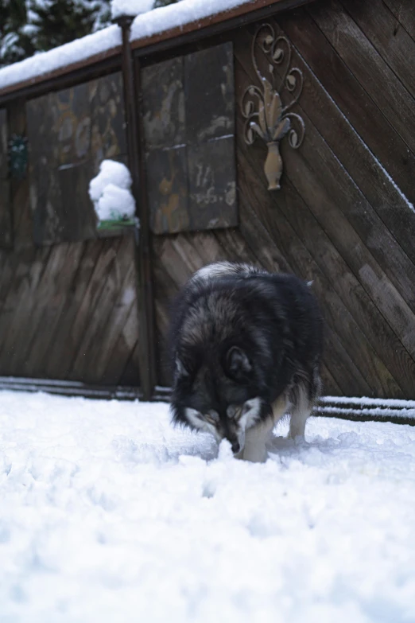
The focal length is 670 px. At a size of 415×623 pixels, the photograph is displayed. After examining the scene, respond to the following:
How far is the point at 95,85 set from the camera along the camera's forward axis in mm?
6398

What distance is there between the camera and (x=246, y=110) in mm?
5281

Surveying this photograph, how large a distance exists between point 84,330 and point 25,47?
26.8ft

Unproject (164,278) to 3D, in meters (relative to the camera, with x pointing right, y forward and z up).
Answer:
(-0.39, 6.14, 0.30)

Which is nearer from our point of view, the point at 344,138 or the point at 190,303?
the point at 190,303

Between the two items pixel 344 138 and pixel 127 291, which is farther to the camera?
pixel 127 291

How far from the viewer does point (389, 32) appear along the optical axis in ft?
14.5

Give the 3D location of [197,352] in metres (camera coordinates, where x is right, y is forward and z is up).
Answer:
(-0.05, 3.29, -0.20)

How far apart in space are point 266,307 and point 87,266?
356 cm

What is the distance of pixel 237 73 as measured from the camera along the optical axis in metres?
5.32

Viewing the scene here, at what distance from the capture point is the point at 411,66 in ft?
14.2

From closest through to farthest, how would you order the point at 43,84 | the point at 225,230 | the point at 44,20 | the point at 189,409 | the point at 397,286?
the point at 189,409 < the point at 397,286 < the point at 225,230 < the point at 43,84 < the point at 44,20

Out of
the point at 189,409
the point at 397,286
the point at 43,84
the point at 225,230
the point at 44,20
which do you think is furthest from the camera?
the point at 44,20

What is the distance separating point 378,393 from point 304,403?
105 cm

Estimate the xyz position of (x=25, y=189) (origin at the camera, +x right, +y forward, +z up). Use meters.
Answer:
(-1.95, 7.21, 1.31)

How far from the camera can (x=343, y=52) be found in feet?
15.3

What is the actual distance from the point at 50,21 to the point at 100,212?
8550mm

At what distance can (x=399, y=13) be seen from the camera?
171 inches

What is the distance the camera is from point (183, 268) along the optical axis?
5.96 meters

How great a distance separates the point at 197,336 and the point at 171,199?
9.16 feet

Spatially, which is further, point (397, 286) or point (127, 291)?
point (127, 291)

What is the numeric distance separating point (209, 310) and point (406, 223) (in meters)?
1.77

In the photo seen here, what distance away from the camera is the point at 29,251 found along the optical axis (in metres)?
7.21
